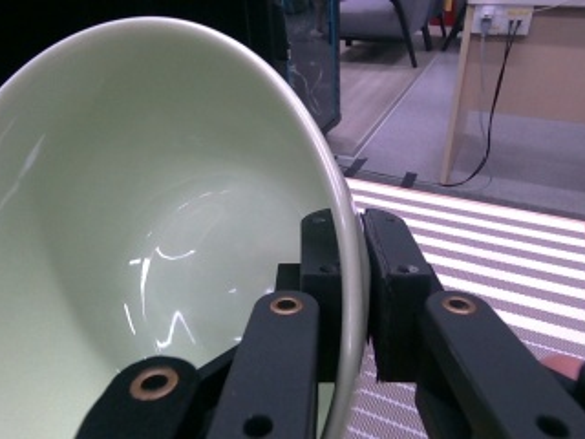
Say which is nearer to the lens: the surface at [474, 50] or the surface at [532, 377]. the surface at [532, 377]
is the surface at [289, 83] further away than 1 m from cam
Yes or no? yes
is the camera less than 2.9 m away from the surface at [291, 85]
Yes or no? yes
